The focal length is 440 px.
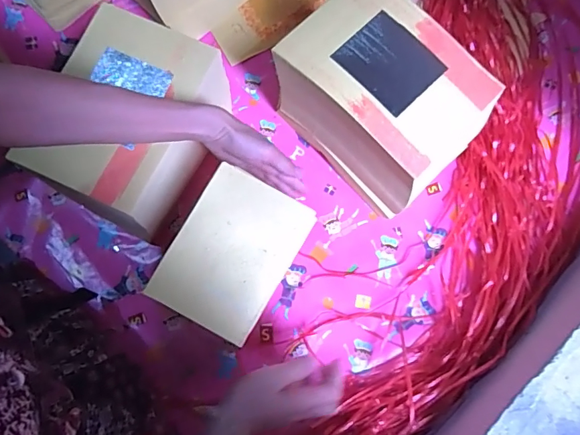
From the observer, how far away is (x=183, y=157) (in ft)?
1.866

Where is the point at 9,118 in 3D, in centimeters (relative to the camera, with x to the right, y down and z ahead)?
(-22.2, -7.9, 35.7)

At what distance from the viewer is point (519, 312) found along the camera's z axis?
0.562 meters

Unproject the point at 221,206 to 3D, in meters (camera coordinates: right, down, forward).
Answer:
(-0.074, -0.012, 0.484)

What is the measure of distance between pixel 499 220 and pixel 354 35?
32.4 cm

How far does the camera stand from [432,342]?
594 mm

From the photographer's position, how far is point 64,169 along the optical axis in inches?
19.81

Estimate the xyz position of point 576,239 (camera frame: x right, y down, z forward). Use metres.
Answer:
(0.404, 0.031, 0.612)

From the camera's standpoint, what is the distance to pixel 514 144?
63.0 centimetres

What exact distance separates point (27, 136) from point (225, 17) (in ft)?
1.297

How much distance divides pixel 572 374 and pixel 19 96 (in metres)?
0.590

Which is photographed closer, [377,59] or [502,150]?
[377,59]

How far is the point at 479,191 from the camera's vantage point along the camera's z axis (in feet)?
2.051

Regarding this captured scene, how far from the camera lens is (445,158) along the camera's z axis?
600 millimetres

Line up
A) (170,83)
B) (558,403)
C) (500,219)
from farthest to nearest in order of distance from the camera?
(500,219)
(170,83)
(558,403)

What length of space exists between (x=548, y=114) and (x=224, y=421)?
60.8cm

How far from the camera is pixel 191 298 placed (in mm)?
467

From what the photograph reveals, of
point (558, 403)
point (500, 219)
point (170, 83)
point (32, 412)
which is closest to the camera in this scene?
point (32, 412)

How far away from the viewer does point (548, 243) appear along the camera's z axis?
1.973 ft

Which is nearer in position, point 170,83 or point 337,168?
point 170,83

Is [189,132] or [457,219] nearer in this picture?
[189,132]

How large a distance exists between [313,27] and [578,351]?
1.529ft

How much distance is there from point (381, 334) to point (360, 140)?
0.269 m
